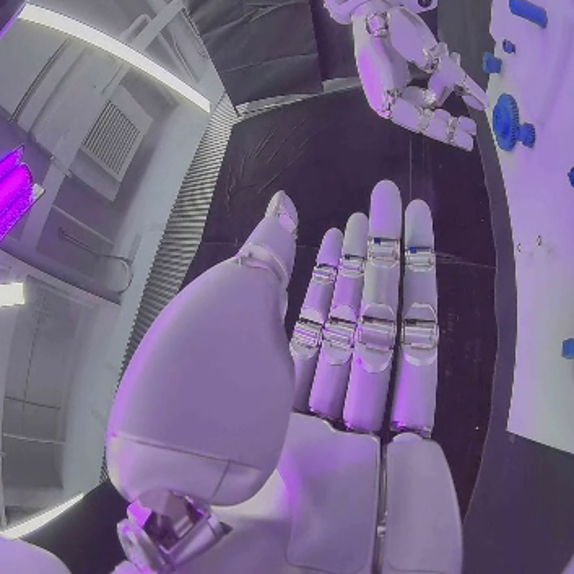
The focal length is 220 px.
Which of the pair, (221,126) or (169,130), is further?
(169,130)

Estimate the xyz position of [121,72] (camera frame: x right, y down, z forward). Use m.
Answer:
(-1.302, -1.412, 1.169)

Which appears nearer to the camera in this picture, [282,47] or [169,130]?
[282,47]

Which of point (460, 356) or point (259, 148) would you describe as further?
point (259, 148)

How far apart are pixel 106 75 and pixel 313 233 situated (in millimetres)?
1917

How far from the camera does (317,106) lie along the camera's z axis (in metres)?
1.029

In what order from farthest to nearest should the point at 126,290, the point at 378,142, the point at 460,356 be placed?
the point at 126,290 → the point at 378,142 → the point at 460,356

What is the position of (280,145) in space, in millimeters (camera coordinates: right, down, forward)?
(-25, -580, 1061)

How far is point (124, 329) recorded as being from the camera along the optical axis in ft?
4.197

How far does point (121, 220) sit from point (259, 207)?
148.0 cm

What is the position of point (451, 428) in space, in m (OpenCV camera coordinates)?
(0.485, 0.324, 0.512)

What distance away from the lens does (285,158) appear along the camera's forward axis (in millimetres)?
1024

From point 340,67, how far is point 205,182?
37.98 inches

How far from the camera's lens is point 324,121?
0.985 m

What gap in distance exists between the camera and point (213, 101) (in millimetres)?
1599

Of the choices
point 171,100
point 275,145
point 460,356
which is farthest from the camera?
point 171,100

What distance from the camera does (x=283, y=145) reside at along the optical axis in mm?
1050

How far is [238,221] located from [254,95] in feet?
2.136

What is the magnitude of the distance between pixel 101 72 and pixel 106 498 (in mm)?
2138

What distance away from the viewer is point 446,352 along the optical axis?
573 mm

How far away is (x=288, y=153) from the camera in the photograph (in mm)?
1023

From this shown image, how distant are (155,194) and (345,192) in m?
1.504

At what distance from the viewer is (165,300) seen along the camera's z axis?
1.171 metres
